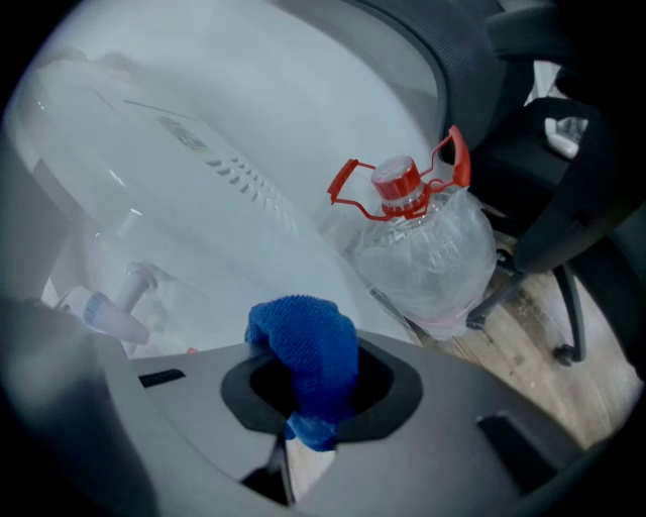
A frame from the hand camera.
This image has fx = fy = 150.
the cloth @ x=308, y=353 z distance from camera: 2.4 in
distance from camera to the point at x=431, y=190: 6.8 in
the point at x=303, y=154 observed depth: 10.6 in
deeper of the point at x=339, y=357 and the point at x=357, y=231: the point at x=357, y=231
